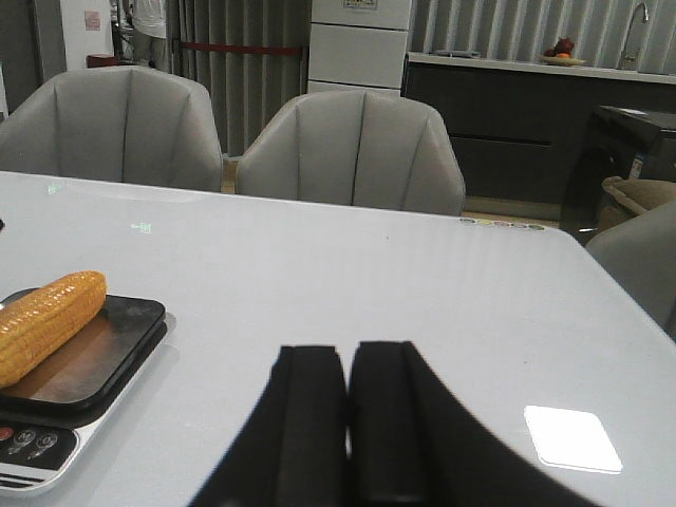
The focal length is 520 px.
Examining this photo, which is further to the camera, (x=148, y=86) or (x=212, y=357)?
(x=148, y=86)

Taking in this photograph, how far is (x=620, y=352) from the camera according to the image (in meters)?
0.515

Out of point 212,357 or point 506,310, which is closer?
point 212,357

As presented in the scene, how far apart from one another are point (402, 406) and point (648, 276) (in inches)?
30.43

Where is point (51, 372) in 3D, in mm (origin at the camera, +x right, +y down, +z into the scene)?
(-195, 90, 361)

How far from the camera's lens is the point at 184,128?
1.121 meters

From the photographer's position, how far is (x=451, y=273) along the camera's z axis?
0.661m

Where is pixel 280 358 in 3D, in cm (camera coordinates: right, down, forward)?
(-1.1, 2.5, 10.9)

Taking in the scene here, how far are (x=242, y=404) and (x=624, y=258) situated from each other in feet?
1.949

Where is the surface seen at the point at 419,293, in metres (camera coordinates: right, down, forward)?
(0.099, 0.060, 0.604)

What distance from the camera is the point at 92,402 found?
0.342 m

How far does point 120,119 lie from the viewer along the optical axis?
1.180m

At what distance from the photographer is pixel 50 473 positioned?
29.8 cm

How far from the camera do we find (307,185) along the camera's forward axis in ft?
3.797

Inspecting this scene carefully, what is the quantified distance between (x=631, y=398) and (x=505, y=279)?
229mm

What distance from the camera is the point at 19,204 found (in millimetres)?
777

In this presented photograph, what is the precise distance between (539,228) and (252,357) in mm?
577

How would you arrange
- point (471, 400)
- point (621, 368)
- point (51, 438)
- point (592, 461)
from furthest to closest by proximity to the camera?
point (621, 368) > point (471, 400) > point (592, 461) > point (51, 438)

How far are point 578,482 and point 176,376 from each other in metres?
0.306

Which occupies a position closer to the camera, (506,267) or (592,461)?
(592,461)

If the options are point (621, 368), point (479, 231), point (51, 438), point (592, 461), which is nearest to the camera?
point (51, 438)

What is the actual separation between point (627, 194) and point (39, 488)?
1.593 m

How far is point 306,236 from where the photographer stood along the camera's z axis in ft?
2.443
